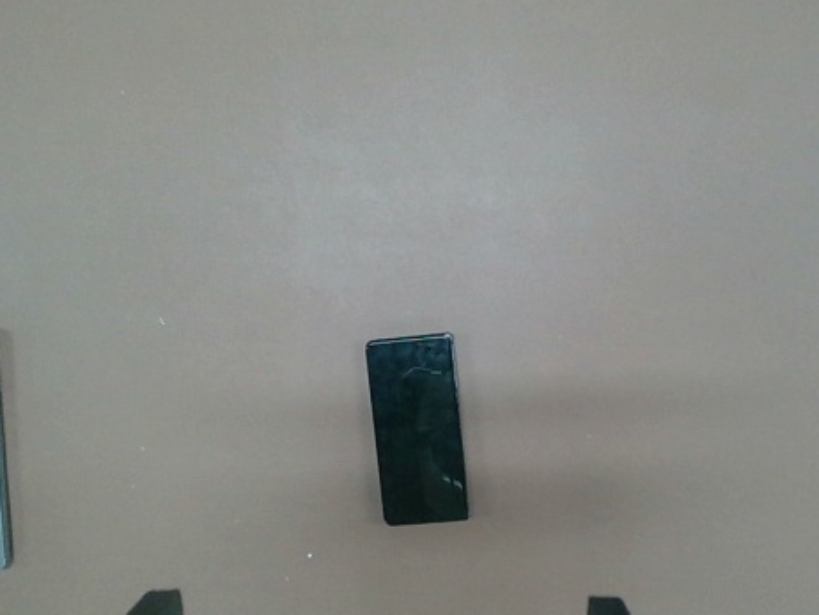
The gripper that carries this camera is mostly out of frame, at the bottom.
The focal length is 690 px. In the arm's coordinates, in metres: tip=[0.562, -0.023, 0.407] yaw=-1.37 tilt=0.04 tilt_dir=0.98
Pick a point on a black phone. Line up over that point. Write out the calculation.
Black phone: pixel (415, 399)
Where the gripper would land: (434, 393)
Offset right in the picture ≈ -0.015 m
Offset up in the picture ≈ -0.005 m
Picture right, in the arm's axes = (cos(yaw), sin(yaw)) = (cos(-1.37), sin(-1.37)) = (0.199, -0.980)
Picture up, in the arm's axes = (-sin(yaw), cos(yaw)) = (0.980, 0.199)
Move = offset right · picture right + offset up · picture up = -0.015 · (0.199, -0.980) + (-0.005) · (0.980, 0.199) = (-0.008, 0.014) m
Goal = tip + move = (0.562, -0.023) + (-0.008, 0.014) = (0.554, -0.009) m
Length of the move = √((-0.008)² + 0.014²) = 0.016 m
Already lined up (within 0.02 m)? 0.016 < 0.02, so yes
